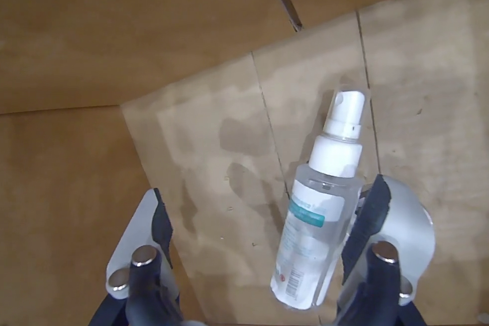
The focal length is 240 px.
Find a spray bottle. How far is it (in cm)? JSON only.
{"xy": [326, 188], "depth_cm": 11.6}
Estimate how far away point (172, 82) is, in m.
0.16
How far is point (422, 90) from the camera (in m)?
0.12
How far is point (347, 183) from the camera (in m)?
0.12
